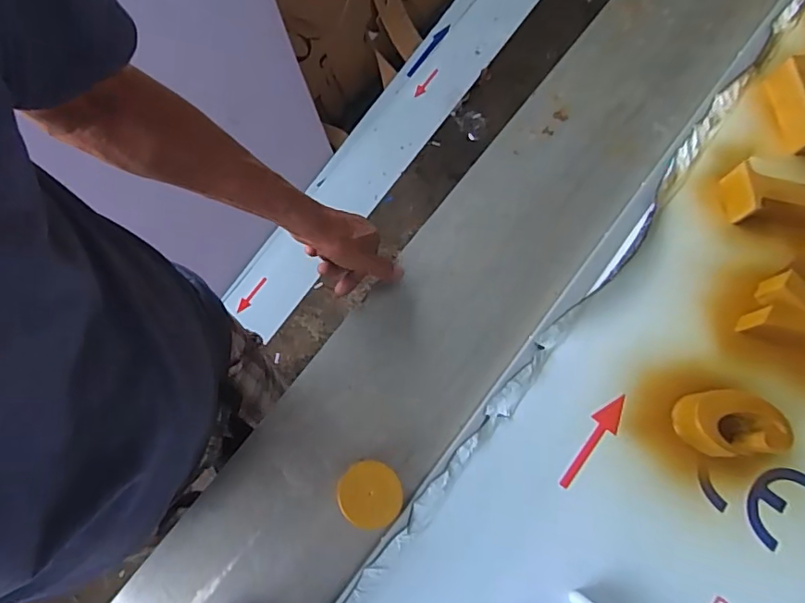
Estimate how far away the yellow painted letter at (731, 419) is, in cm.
53.7
